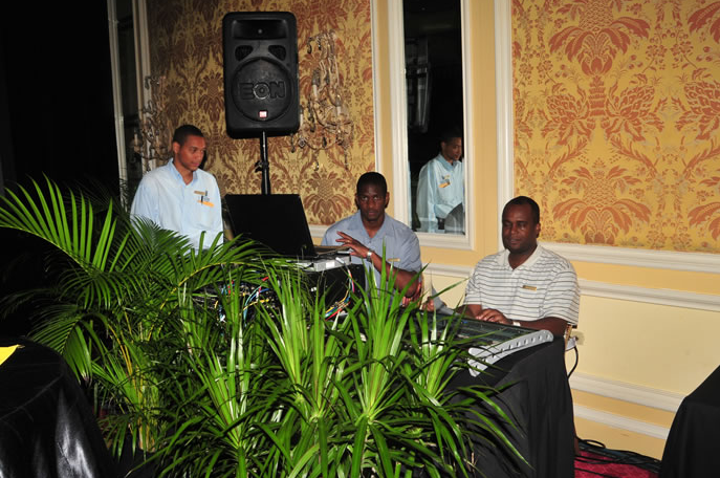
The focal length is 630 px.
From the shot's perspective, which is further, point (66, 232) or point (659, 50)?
point (659, 50)

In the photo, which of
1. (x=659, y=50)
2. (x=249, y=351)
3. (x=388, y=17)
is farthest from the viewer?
(x=388, y=17)

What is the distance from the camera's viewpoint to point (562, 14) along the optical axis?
2.91 metres

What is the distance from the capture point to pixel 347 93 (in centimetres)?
389

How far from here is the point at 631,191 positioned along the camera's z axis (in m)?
2.78

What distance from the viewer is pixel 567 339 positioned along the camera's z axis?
250 cm

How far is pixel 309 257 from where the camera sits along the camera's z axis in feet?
7.90

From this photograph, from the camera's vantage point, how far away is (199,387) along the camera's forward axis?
4.25 feet

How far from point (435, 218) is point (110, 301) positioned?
86.8 inches

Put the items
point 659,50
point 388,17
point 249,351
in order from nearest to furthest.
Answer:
1. point 249,351
2. point 659,50
3. point 388,17

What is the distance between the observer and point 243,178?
4.61m

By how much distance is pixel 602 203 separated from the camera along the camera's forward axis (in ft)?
9.42

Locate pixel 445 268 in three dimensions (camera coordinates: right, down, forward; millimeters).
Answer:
(481, 167, 3527)

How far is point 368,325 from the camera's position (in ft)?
4.32

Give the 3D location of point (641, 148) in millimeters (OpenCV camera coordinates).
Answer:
(1216, -391, 2729)

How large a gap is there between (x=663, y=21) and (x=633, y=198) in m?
0.74

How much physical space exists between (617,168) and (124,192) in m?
4.03

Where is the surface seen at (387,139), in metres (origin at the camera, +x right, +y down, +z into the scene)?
(0.16, -0.58, 3.72)

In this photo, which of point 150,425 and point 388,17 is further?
point 388,17

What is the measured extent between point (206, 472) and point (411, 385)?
15.2 inches

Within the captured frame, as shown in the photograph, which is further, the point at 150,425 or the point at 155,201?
the point at 155,201

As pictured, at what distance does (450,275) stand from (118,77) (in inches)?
146

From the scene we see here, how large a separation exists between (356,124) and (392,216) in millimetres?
618
